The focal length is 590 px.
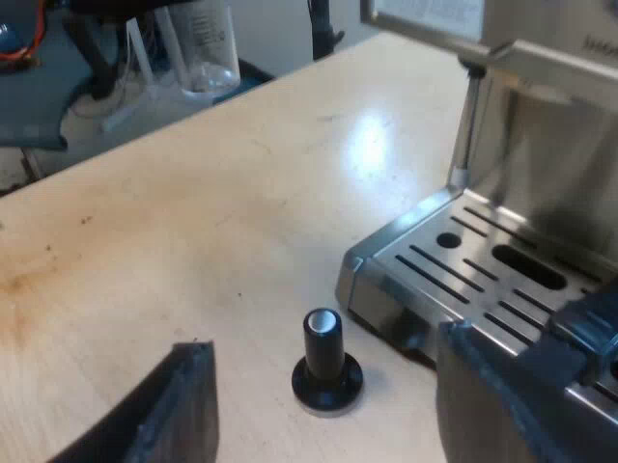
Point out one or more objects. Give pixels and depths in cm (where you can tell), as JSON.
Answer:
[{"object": "table", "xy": [193, 222], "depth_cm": 56.4}, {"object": "tamper", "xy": [328, 374], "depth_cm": 39.0}, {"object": "measuring glass", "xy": [208, 48]}]

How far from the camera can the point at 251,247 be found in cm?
53.2

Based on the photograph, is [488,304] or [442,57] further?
[442,57]

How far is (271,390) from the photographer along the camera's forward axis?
0.417m

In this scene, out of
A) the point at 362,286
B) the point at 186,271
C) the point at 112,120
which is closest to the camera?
the point at 362,286

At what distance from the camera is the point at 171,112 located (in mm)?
2182

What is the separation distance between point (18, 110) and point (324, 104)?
0.818 metres

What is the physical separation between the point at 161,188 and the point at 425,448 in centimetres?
37.5

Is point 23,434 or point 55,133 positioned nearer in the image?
point 23,434

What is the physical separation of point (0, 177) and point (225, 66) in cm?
171.8

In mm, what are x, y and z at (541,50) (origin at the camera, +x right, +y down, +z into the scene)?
(96, -82, 255)

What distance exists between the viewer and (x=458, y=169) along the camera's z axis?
1.457 ft

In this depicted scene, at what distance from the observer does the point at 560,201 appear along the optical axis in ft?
1.375

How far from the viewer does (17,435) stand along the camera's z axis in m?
0.403

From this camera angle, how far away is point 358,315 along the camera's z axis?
1.518 feet

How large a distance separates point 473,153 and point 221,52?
8.00 inches

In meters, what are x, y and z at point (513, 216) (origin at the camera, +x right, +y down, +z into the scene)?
(0.150, -0.020, 0.455)

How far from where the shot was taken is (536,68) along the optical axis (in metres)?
0.261
